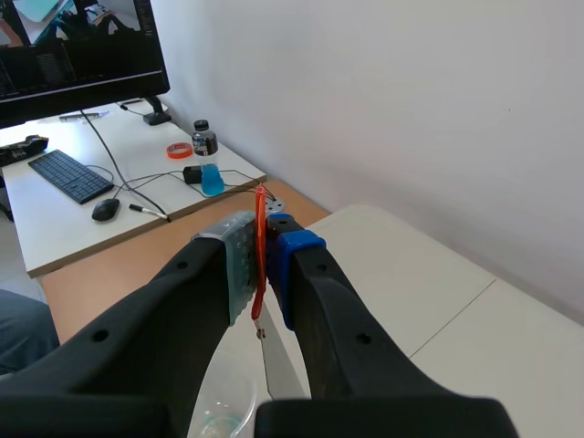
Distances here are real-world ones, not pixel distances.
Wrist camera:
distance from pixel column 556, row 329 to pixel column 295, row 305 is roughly 52.4 cm
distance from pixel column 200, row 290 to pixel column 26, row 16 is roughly 134.6 cm
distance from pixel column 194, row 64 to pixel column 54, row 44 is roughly 43.1 cm
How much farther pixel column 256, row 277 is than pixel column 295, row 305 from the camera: 2.6 cm.
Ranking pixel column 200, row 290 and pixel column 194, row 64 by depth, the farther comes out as pixel column 194, row 64.
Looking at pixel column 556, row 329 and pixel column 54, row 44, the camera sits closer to pixel column 556, row 329.
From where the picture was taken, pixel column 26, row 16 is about 102.3 cm away.
